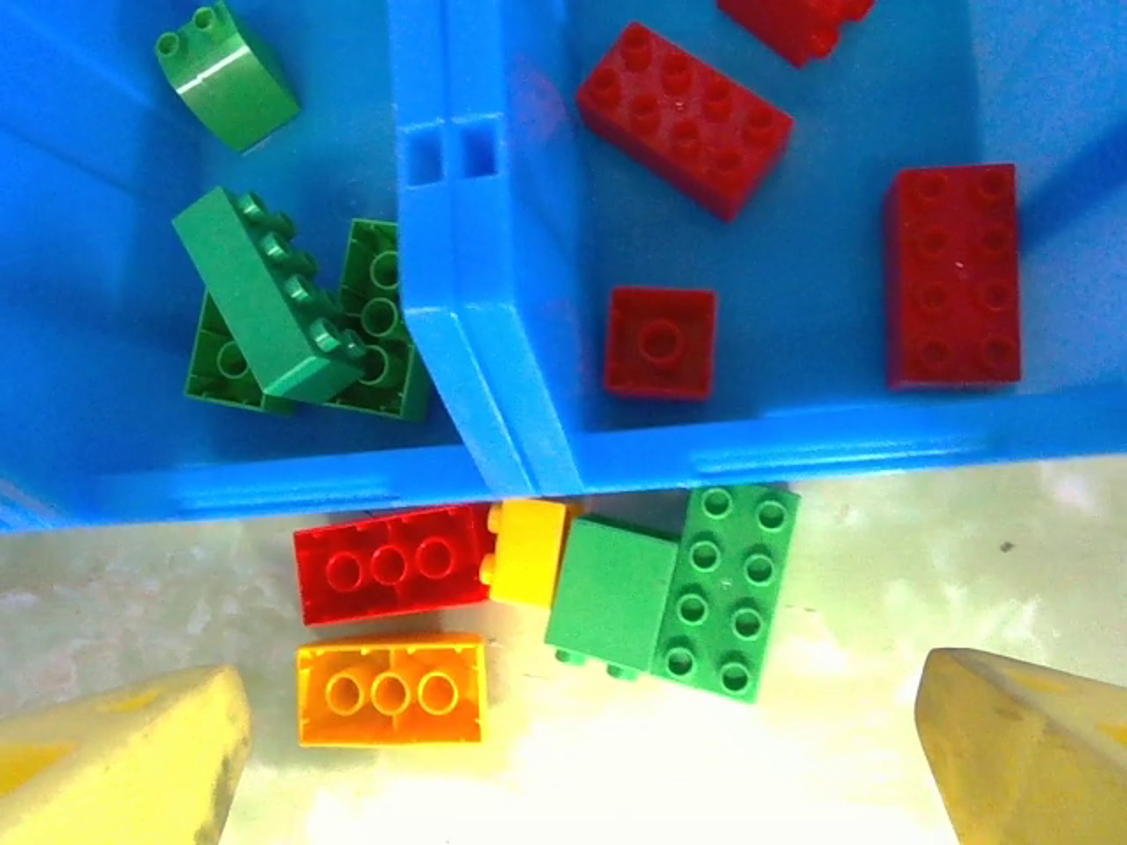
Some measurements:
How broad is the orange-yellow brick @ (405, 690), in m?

0.034 metres

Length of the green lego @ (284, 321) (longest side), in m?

0.070 metres

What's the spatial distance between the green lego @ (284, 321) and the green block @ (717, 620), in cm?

15.3 centimetres

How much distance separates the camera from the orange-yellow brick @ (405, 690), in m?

0.217 metres

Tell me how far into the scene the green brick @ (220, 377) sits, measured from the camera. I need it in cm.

24.4 centimetres

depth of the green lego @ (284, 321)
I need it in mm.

195 millimetres

